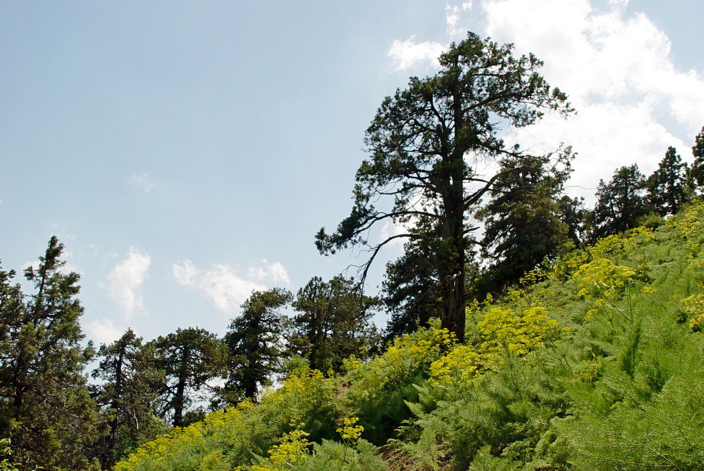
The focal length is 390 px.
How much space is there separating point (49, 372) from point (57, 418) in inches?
88.1

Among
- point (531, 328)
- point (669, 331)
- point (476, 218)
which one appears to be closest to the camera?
point (669, 331)

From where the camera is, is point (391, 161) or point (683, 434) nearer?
point (683, 434)

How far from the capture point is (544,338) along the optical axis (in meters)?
6.66

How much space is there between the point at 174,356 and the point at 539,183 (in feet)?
96.2

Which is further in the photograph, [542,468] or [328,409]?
[328,409]

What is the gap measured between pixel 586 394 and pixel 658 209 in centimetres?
3540

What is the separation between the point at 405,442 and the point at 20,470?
1903 centimetres

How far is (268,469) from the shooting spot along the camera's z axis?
17.3 feet

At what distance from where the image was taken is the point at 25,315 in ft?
62.6

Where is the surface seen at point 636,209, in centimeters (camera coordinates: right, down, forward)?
(2158, -199, 2980)

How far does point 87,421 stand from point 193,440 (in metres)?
12.0

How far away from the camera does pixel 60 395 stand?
1858 centimetres

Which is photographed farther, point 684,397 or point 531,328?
point 531,328

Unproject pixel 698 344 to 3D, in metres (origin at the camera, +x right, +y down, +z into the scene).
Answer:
(2.94, 0.92, 3.33)

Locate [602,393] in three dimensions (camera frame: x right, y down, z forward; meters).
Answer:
(2.18, 1.38, 3.43)

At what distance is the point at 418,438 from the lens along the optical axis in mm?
6484

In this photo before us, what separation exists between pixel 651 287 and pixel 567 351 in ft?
7.03

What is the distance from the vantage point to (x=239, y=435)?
31.1ft

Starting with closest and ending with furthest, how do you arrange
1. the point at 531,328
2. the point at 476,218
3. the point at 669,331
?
the point at 669,331 → the point at 531,328 → the point at 476,218

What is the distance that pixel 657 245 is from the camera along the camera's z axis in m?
10.2

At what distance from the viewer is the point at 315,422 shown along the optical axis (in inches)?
330

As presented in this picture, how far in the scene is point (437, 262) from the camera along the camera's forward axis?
9922 mm
